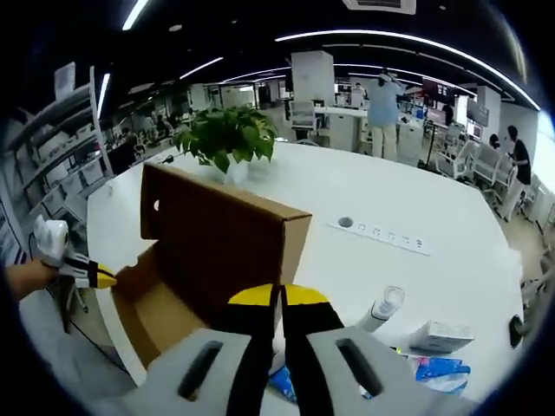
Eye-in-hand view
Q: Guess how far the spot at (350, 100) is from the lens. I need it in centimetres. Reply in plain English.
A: The spot at (350, 100) sits 427.0 cm from the camera.
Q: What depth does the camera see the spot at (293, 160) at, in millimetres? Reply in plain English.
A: In camera coordinates, the spot at (293, 160) has a depth of 829 mm.
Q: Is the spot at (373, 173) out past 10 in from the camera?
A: Yes.
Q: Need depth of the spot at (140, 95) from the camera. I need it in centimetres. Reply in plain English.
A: From the viewpoint of this photo, the spot at (140, 95) is 396.8 cm away.
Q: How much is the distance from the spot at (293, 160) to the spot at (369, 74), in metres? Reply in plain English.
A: The distance of the spot at (293, 160) from the spot at (369, 74) is about 6.206 m.
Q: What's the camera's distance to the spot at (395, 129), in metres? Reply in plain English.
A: The range from the camera to the spot at (395, 129) is 1.980 m.
